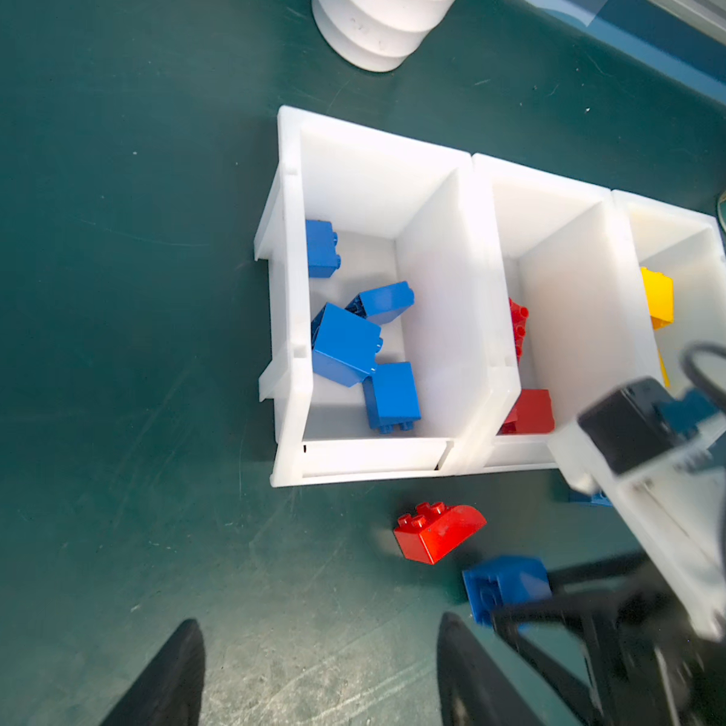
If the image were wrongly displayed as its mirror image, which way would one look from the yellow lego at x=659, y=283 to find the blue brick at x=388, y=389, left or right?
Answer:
Right
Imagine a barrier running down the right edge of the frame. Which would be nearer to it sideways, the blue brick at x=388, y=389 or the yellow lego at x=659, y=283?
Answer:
The yellow lego
